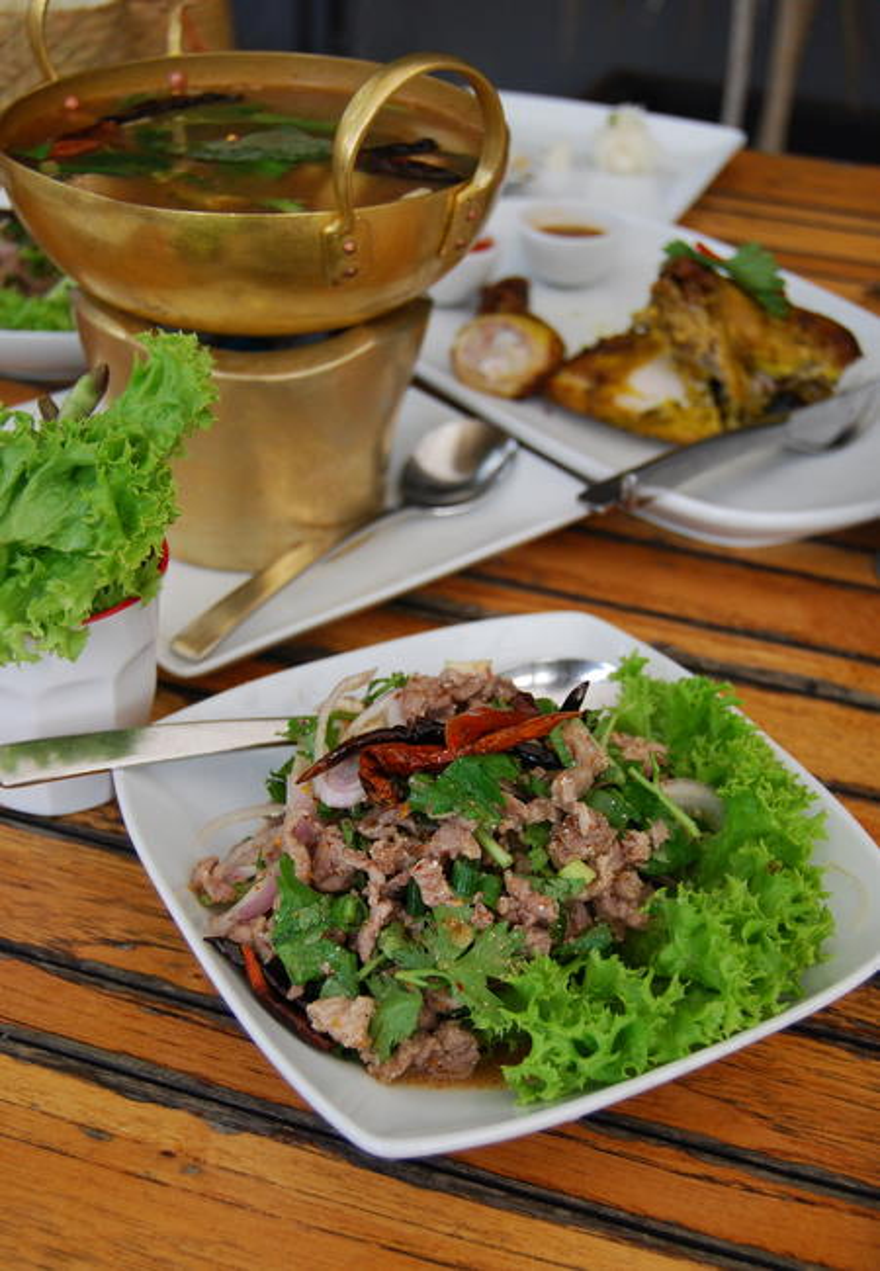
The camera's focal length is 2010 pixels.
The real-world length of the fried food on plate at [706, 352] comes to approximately 13.6 cm.
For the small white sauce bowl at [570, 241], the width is 5.2 cm.
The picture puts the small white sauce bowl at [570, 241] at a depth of 101.8 cm.
